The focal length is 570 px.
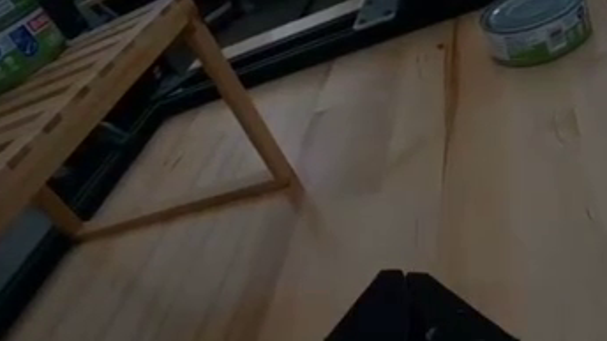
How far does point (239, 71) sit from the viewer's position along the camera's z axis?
0.73 m

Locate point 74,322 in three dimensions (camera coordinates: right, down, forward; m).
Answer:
(-0.181, 0.122, 0.469)

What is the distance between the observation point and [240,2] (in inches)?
136.27

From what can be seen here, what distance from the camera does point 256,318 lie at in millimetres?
365

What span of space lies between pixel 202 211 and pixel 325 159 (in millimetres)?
122

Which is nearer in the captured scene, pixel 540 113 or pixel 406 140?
pixel 540 113

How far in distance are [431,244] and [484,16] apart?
238 millimetres

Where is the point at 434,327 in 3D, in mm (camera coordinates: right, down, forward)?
(19, 22, 79)

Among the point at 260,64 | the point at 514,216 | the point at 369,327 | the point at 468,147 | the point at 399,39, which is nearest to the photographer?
the point at 369,327

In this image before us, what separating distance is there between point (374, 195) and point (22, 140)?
0.23m

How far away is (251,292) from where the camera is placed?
390 mm

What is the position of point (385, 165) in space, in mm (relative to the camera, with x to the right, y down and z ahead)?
(63, -4, 435)

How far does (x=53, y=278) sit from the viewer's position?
549 mm

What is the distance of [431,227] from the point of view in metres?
0.35

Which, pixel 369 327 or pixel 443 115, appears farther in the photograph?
pixel 443 115

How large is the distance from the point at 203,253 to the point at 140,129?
0.31 meters

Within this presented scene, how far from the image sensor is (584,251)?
28.1 centimetres

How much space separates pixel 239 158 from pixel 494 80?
0.827 ft

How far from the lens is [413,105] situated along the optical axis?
48.9 cm

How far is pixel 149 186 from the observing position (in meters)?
0.61

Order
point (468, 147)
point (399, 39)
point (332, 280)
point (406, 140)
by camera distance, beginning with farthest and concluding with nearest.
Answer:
point (399, 39) > point (406, 140) > point (468, 147) > point (332, 280)

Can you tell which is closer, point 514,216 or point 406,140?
point 514,216

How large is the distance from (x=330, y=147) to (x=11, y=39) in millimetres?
246
